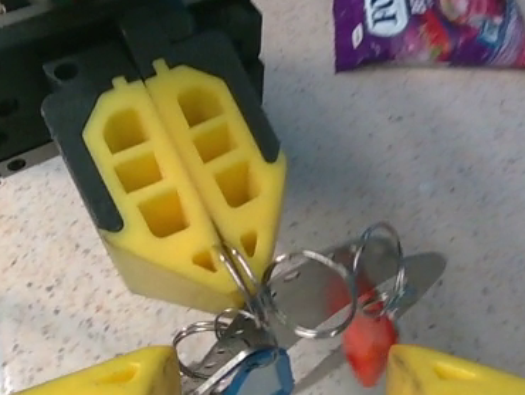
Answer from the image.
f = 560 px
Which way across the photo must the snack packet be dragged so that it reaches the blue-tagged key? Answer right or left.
Left.

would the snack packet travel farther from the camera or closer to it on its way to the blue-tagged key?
Closer.

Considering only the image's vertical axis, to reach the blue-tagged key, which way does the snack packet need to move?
Down.

